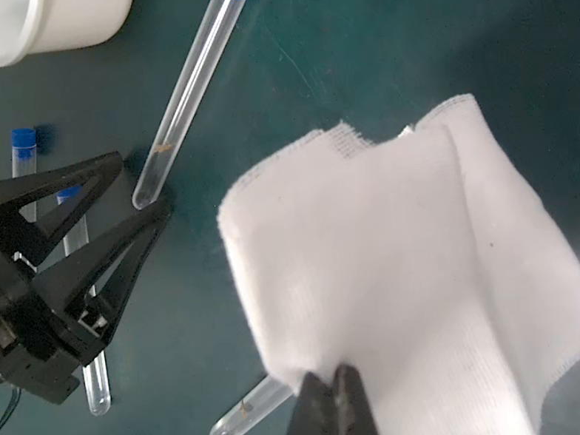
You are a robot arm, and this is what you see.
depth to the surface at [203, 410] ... 13.3 in
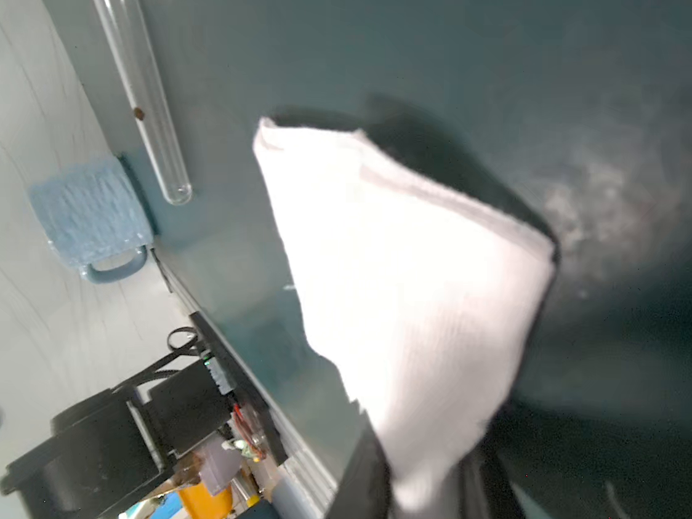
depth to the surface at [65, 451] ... 14.1 in
